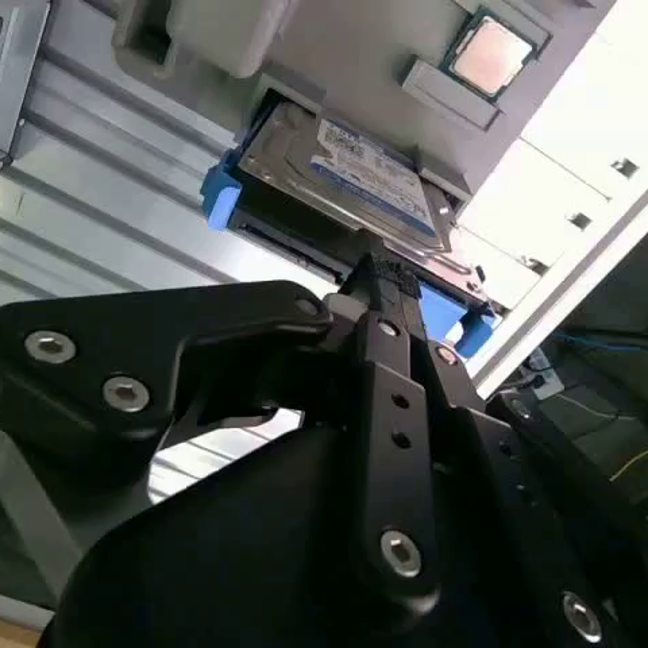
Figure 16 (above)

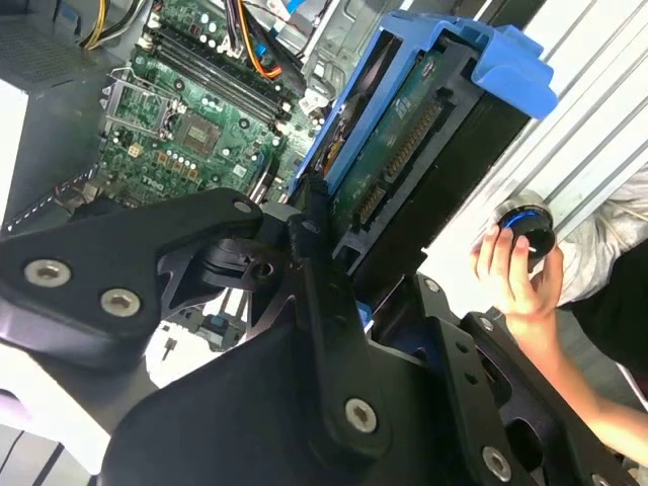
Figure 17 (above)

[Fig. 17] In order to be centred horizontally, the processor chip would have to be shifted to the right.
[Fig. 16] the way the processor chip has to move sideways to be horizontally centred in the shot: left.
